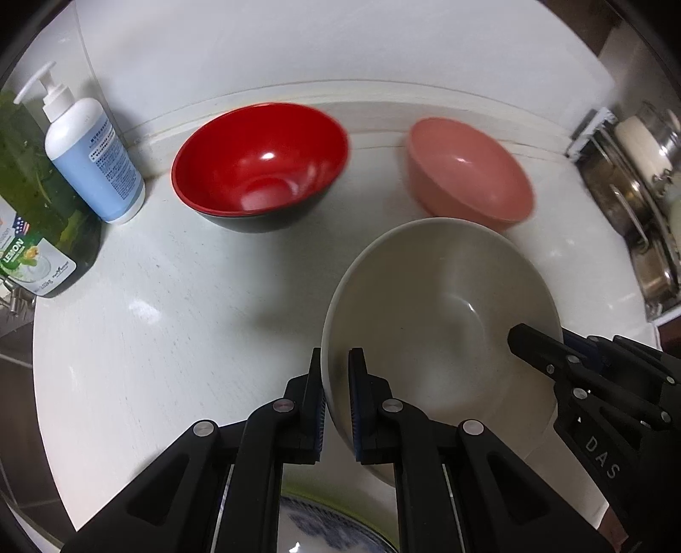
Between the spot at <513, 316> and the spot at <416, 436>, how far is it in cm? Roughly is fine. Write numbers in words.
Ten centimetres

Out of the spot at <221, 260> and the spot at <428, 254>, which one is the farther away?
The spot at <221, 260>

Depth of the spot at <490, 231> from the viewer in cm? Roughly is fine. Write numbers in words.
Twelve centimetres

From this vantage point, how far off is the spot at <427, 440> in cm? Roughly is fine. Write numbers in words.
Six centimetres

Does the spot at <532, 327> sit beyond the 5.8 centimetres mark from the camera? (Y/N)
Y

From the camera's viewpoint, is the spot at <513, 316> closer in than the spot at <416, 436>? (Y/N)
N

